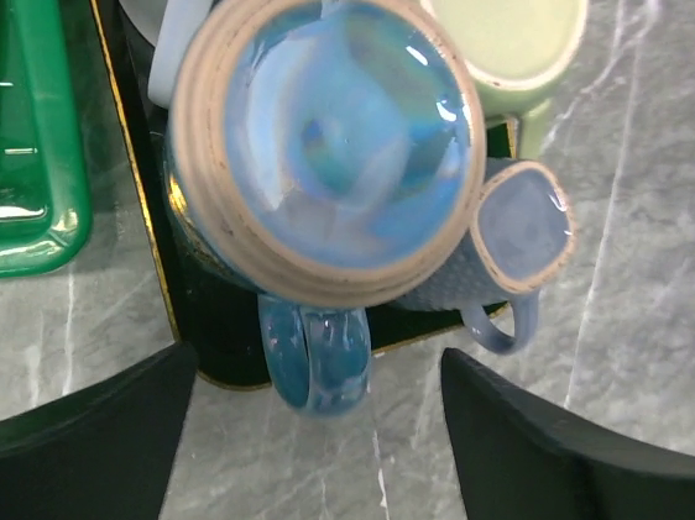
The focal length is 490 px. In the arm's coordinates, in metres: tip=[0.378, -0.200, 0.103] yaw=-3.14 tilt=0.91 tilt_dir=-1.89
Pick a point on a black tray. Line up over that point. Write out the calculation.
Black tray: at (210, 311)
Where the gripper would land: (315, 356)
Error right in the picture ≈ -0.021 m
Error up in the picture ≈ 0.009 m
Picture right, in the arm's axes = (cos(yaw), sin(yaw)) = (cos(-3.14), sin(-3.14)) = (-1.000, -0.002)
Picture up, in the arm's axes = (-sin(yaw), cos(yaw)) = (0.002, -1.000)
Move = error right × picture right + error up × picture up = -0.021 × (-1.000, -0.002) + 0.009 × (0.002, -1.000) = (0.021, -0.009) m
Target = tip + move = (0.378, -0.200) + (0.021, -0.009) = (0.399, -0.209) m
Distance to move = √(0.021² + (-0.009)²) = 0.023 m
Lined up before the move (within 0.02 m)? 0.023 ≥ 0.02, so no
